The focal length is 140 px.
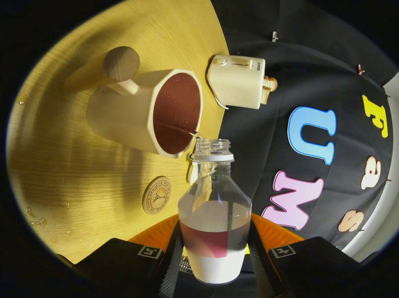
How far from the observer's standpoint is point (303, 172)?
582mm

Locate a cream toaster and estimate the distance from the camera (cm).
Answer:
(237,81), 34.3 cm

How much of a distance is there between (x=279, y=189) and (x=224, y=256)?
0.66 meters

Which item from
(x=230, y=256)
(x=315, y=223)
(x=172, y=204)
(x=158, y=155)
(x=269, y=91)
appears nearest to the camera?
(x=230, y=256)

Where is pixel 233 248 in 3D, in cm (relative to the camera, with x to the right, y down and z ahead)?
(2.4, 9.3, 8.8)

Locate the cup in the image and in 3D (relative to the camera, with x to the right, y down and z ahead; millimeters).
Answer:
(148, 111), at (-30, -25, 79)

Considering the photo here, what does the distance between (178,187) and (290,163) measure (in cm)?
56.9

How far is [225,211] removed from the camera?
0.09 m

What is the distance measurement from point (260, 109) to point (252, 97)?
31.5cm

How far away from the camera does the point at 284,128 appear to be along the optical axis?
0.63m

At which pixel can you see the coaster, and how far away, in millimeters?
(156, 195), 242 millimeters

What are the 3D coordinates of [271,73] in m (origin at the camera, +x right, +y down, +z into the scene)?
(0.405, -0.524, 0.666)

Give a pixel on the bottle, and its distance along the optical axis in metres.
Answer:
(214, 210), 0.093 metres

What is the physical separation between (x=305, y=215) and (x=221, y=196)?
0.81 m

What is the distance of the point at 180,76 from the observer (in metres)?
0.10

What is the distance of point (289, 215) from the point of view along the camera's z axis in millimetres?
580

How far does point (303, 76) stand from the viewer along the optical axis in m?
0.60

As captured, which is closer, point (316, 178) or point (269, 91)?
point (269, 91)

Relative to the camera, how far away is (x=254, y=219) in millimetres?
111

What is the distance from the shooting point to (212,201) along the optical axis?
0.10 metres

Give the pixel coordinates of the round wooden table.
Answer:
(77, 183)

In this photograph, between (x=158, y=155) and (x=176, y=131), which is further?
(x=158, y=155)
